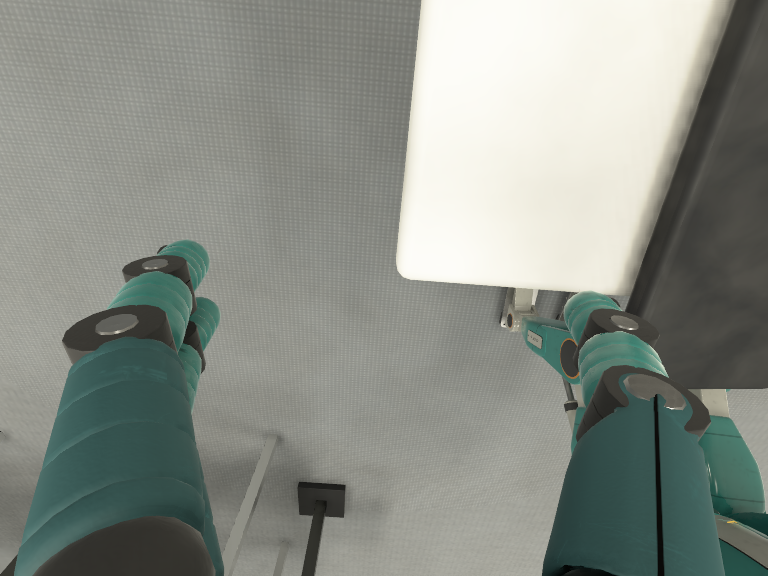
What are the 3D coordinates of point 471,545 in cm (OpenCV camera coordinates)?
(46.9, 138.0, 179.9)

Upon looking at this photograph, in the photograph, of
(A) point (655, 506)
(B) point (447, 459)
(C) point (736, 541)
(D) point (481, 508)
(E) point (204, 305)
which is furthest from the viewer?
(D) point (481, 508)

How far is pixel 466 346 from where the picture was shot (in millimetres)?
1196

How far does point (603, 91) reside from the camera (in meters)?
0.198

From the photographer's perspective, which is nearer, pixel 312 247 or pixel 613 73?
pixel 613 73

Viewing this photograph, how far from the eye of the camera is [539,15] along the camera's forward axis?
0.183 m

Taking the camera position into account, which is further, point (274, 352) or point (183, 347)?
point (274, 352)

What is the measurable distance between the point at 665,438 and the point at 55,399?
6.370ft

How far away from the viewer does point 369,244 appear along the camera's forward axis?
1027mm

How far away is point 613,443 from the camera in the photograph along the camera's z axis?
0.206ft

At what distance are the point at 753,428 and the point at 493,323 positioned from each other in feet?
4.001

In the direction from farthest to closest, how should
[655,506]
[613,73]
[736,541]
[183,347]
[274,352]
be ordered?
[274,352] → [736,541] → [613,73] → [183,347] → [655,506]

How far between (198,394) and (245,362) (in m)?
0.274

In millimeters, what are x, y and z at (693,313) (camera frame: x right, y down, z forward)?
(222, 18, 241)

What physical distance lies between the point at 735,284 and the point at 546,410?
1.271 m

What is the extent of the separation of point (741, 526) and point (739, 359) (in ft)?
1.198

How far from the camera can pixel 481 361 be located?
4.022 ft

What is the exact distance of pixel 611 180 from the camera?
0.221 m

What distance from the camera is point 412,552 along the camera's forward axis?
184.3 cm

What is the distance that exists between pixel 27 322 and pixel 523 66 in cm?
168.7

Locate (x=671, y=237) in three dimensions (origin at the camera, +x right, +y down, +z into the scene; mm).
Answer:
(187, -33, 219)

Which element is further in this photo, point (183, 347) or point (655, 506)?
point (183, 347)

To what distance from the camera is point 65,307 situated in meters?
1.154
